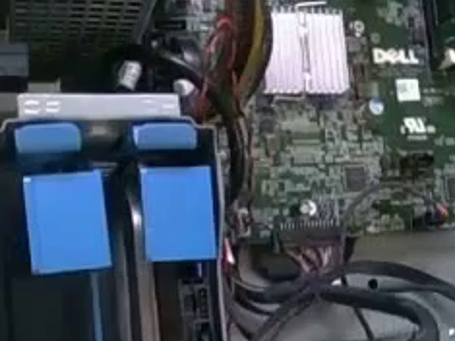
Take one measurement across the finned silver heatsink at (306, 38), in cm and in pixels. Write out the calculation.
True size: about 4.2 cm
Endpoints: (306, 8), (306, 93)
Apparent size = 93 - 8 = 85 px
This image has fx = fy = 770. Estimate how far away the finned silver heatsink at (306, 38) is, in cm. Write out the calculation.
Distance from the camera = focal length * true size / apparent size = 770 * 4.2 / 85 = 38.0 cm
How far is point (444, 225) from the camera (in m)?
0.397
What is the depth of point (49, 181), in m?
0.201
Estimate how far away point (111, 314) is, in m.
0.232
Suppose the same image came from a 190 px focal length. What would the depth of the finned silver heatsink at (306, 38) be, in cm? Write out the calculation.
Distance from the camera = focal length * true size / apparent size = 190 * 4.2 / 85 = 9.4 cm
